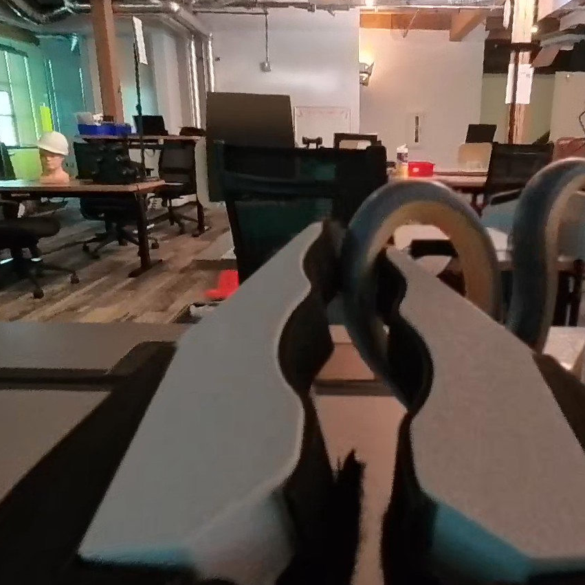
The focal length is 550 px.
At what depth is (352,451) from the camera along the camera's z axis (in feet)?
1.276

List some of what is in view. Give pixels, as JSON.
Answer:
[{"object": "black mesh chair", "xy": [298, 197]}]

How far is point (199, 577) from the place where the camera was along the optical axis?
0.064 metres

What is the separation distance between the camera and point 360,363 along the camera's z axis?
1.801 feet

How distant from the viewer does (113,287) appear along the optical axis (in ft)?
13.857

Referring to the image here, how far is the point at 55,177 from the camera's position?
461.6cm

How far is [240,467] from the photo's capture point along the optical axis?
0.076 m
